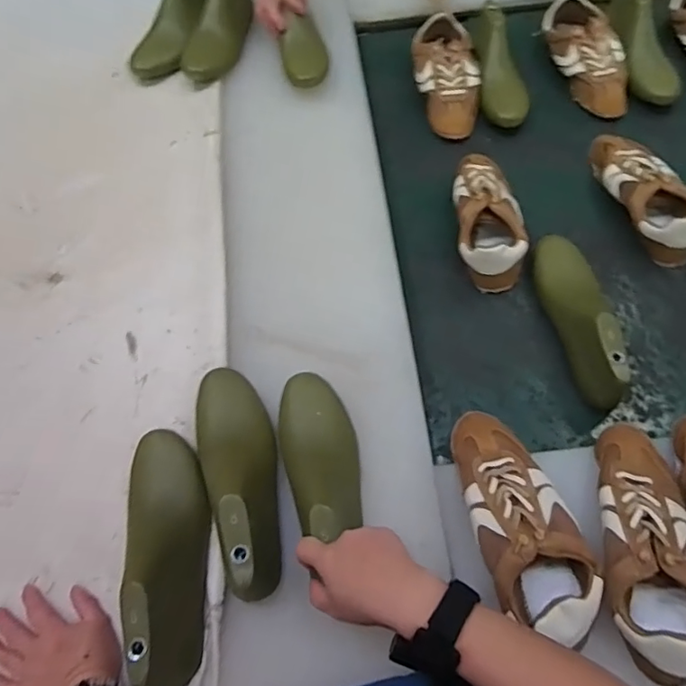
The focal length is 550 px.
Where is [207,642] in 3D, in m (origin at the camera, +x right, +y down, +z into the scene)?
(-0.133, 0.295, 0.550)

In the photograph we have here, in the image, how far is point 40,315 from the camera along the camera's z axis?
727 mm

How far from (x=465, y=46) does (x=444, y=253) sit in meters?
0.375

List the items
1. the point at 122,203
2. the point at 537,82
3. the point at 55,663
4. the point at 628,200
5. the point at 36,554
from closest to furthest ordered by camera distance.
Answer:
the point at 55,663 < the point at 36,554 < the point at 628,200 < the point at 122,203 < the point at 537,82

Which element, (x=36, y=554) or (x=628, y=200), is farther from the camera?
(x=628, y=200)

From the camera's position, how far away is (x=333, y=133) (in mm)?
858

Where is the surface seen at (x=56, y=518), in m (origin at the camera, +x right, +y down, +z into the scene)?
(-0.316, 0.194, 0.621)

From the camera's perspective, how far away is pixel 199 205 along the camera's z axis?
80.3 centimetres

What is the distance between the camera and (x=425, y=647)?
1.421 ft

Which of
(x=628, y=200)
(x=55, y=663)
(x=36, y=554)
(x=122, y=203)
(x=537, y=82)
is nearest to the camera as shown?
(x=55, y=663)

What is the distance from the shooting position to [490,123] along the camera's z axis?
0.902 m

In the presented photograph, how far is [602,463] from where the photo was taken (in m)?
0.570

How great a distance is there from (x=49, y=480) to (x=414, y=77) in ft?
2.671

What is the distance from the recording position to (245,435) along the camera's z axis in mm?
608

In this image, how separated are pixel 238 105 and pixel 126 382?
47.3 centimetres

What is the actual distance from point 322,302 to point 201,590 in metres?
0.366

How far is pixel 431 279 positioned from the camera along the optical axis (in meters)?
0.790

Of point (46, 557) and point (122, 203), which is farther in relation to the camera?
point (122, 203)

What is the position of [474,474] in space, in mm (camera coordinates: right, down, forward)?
(137, 136, 568)

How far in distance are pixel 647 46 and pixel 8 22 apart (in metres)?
1.106

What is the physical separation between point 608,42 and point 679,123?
0.585 feet

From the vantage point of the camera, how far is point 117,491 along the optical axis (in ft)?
2.065

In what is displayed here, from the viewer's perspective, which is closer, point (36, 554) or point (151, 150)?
point (36, 554)
